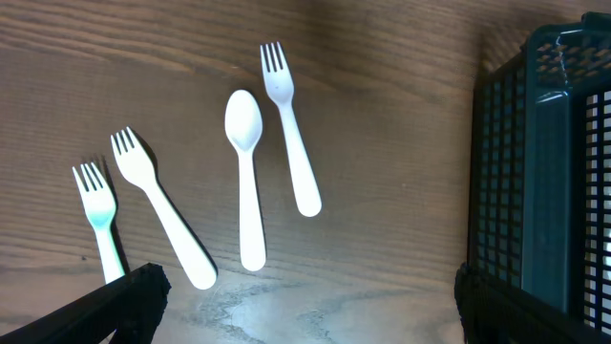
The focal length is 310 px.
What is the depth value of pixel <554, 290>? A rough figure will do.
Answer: About 297 mm.
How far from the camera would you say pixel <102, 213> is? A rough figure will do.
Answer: About 268 mm.
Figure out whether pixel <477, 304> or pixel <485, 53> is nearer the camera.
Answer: Pixel <477, 304>.
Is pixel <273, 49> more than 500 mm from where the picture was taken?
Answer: No.
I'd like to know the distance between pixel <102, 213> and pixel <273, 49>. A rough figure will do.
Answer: About 212 mm.
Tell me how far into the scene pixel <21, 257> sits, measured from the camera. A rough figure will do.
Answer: About 265 mm.
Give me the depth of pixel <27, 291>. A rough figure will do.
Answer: About 264 mm.
